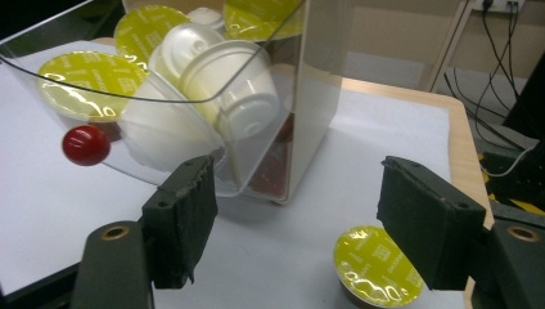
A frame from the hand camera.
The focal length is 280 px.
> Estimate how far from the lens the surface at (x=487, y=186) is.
1.20 m
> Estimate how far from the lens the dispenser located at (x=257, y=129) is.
0.14 m
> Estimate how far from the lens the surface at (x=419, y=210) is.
0.08 m
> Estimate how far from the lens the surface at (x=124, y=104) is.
0.12 m
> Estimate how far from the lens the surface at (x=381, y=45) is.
1.50 m
